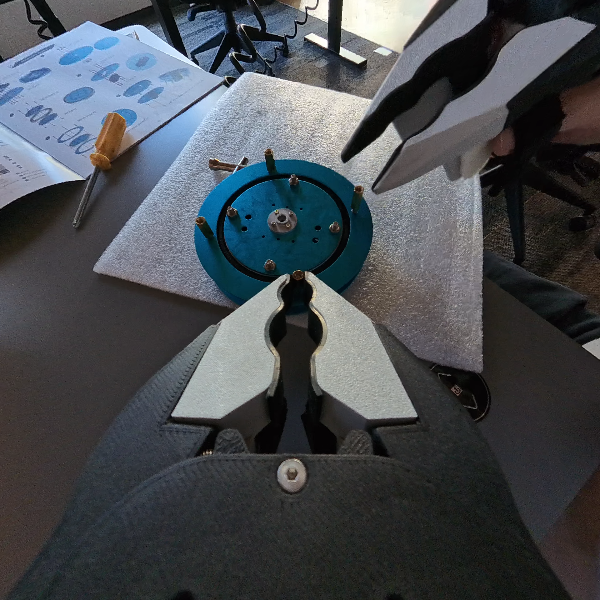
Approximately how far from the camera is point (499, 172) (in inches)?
36.27

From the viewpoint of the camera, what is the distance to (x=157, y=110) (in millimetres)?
297

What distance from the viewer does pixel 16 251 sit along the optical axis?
21.9 centimetres

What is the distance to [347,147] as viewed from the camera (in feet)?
0.51

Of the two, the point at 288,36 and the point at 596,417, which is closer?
the point at 596,417

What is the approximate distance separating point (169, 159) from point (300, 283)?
8.68 inches

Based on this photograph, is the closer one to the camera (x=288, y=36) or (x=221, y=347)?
(x=221, y=347)

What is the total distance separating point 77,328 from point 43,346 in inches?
0.94

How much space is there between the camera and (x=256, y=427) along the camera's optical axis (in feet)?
0.24

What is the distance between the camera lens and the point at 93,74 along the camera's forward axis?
33.1cm

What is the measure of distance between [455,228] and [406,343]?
0.338 ft

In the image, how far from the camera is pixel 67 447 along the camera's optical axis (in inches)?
5.83

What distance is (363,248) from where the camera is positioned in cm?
16.4

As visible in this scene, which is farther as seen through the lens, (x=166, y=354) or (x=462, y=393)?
(x=166, y=354)

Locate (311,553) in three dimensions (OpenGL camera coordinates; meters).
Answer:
(0.002, -0.041, -0.041)

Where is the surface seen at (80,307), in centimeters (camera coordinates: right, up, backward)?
(-16.5, -0.6, -18.9)

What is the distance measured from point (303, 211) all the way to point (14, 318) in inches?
9.08

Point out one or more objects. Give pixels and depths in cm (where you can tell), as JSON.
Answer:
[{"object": "white foam mat", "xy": [422, 259], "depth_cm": 18.1}, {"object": "orange-handled screwdriver", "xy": [103, 146], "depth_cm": 25.1}, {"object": "blue round disc", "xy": [357, 247], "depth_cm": 16.5}, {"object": "black round grommet", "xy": [464, 392], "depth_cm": 14.4}, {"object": "brass standoff", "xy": [297, 275]}]
